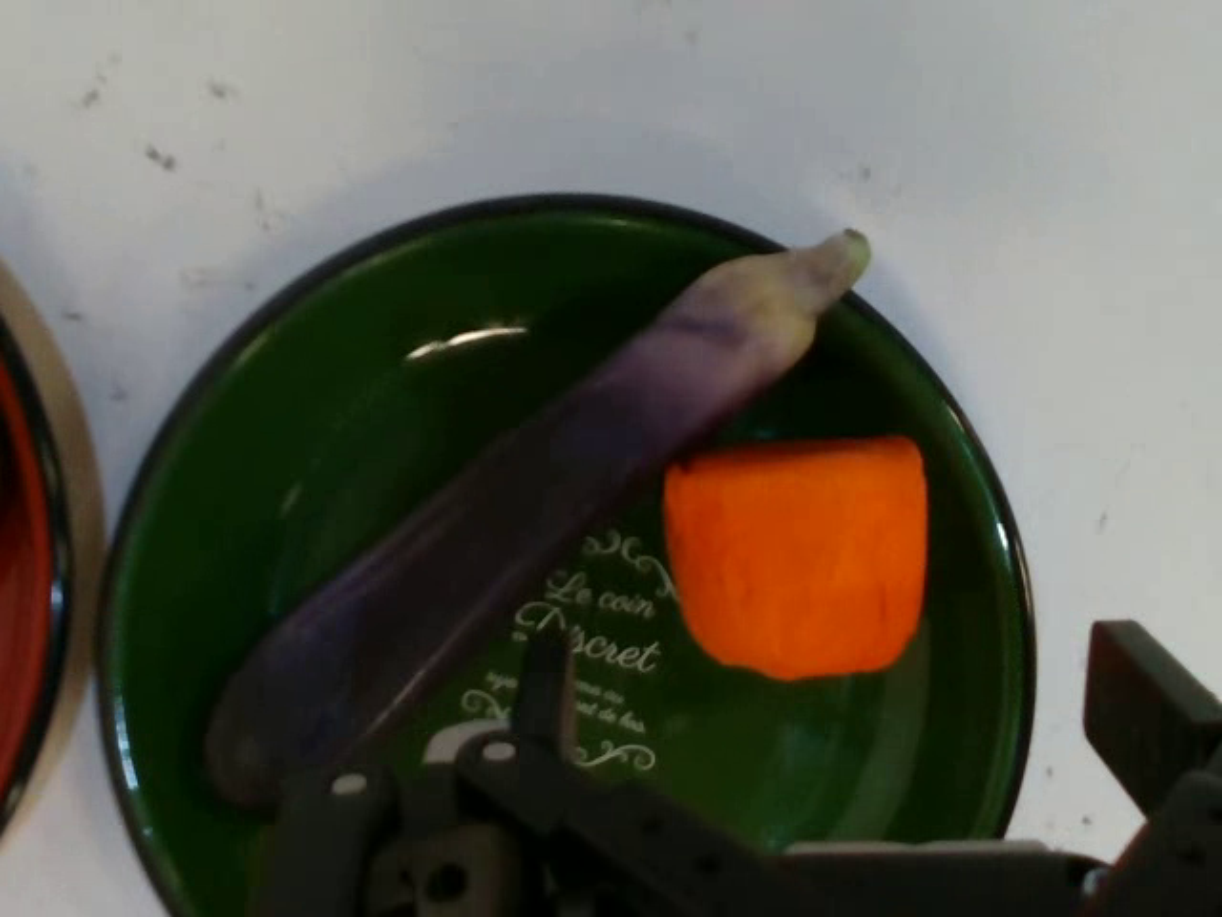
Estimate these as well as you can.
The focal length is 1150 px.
Relative to the orange block @ (799, 554), the green plate @ (231, 495) is on the left in the image.
Shifting the green plate @ (231, 495) onto where the purple eggplant @ (516, 514) is means going, along the camera's axes, 7.2 centimeters right, 0.4 centimeters down and 2.2 centimeters back.
